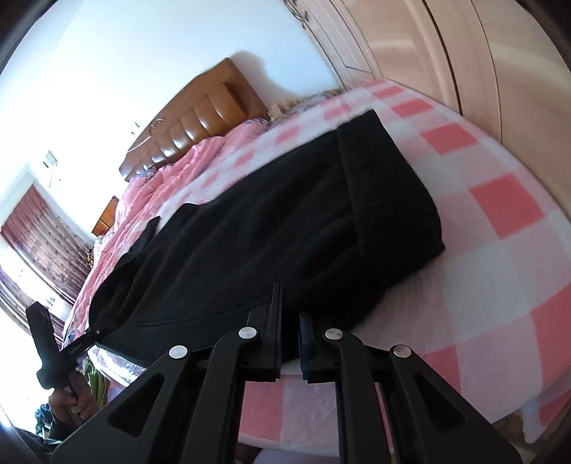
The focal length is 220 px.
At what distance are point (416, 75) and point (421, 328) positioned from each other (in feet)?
1.210

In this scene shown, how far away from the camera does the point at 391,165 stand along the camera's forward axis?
157mm

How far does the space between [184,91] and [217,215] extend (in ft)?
5.838

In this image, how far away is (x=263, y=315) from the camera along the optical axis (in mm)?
95

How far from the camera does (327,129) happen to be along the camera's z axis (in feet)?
1.083

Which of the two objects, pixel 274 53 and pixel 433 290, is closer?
pixel 433 290

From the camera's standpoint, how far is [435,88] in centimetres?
20.7

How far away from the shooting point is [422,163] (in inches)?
6.97

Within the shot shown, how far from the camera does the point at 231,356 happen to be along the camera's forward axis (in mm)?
65

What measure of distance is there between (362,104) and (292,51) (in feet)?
4.746

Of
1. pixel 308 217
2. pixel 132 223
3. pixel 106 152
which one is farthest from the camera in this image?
pixel 106 152

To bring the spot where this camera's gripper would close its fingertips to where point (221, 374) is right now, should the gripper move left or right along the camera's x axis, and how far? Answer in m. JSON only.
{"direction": "left", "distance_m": 0.021}

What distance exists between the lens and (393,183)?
146mm

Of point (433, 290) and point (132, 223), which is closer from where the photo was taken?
point (433, 290)

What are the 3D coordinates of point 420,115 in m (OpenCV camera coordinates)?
(0.180, -0.164, 0.224)

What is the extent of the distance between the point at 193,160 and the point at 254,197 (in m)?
1.238

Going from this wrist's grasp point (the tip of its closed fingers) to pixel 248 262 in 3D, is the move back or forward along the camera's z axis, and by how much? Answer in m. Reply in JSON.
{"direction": "forward", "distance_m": 0.071}

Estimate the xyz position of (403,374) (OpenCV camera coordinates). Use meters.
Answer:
(0.037, 0.044, 0.053)

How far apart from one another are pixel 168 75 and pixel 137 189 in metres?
1.057

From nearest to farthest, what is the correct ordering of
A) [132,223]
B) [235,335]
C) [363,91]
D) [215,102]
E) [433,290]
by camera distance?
1. [235,335]
2. [433,290]
3. [363,91]
4. [132,223]
5. [215,102]

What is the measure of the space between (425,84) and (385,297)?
33.2 centimetres

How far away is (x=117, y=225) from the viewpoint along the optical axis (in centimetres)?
155.2

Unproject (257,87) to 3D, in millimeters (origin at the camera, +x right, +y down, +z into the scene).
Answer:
(-238, -1183, 1455)

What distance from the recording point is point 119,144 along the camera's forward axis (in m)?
1.791

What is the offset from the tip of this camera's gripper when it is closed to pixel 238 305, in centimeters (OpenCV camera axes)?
(-4.2, 2.2, 4.9)

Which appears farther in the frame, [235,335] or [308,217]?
[308,217]

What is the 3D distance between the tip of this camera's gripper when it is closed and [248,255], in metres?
0.087
